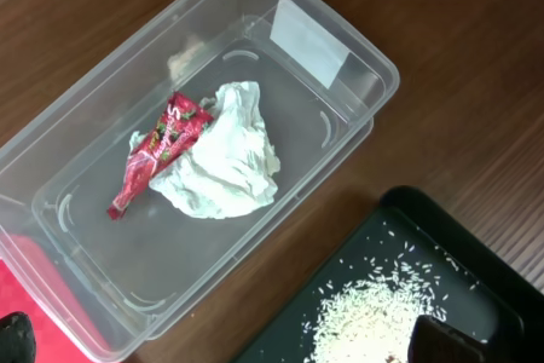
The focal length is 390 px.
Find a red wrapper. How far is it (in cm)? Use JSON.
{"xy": [185, 119], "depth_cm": 38.0}
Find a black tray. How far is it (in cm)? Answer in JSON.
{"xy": [499, 310], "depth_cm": 36.1}
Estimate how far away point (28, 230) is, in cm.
34.9
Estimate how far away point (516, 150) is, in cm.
39.9
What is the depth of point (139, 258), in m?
0.38
